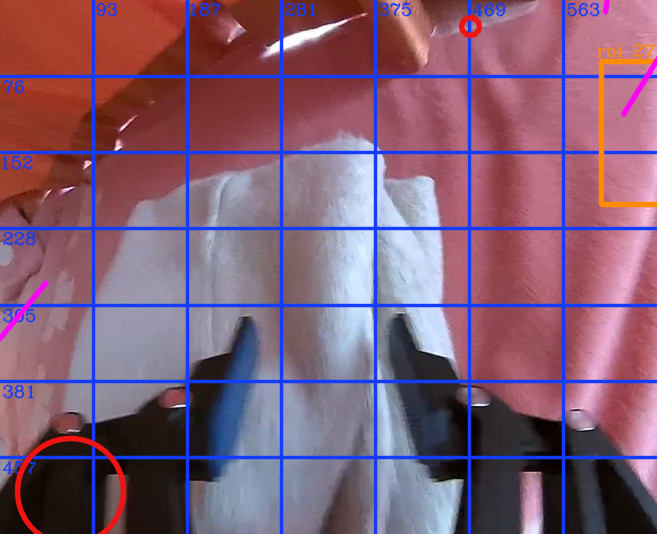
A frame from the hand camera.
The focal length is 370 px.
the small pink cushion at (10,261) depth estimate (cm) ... 52.7
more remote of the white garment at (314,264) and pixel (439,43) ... pixel (439,43)
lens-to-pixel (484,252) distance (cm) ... 18.6
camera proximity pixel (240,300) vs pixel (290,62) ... pixel (240,300)
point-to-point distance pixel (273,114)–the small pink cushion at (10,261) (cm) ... 62.2
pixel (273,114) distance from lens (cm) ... 32.6
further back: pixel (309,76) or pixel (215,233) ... pixel (309,76)
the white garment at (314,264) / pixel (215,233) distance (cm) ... 7.6
